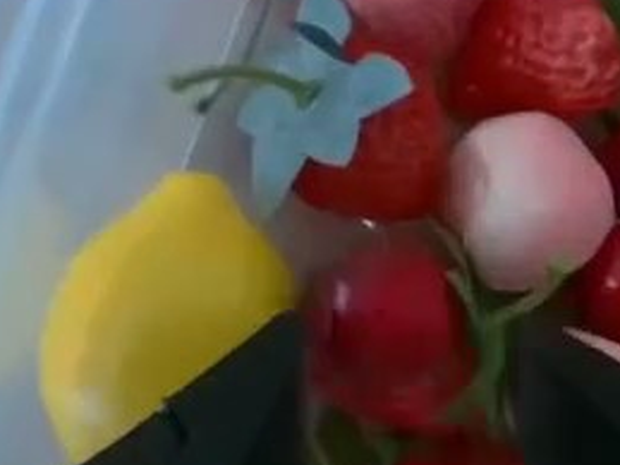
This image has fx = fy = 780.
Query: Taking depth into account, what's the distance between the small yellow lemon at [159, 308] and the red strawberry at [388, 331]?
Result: About 3.7 centimetres, straight-line.
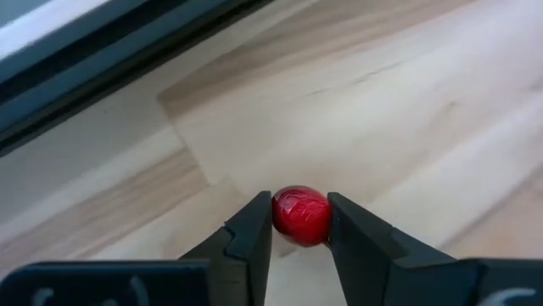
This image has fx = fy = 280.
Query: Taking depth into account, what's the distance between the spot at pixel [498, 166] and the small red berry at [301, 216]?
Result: About 10.4 centimetres, straight-line.
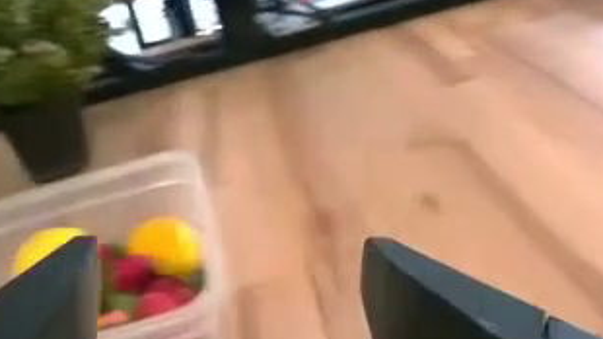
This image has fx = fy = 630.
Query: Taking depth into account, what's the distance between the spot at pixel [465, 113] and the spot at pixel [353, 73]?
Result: About 15.7 centimetres, straight-line.
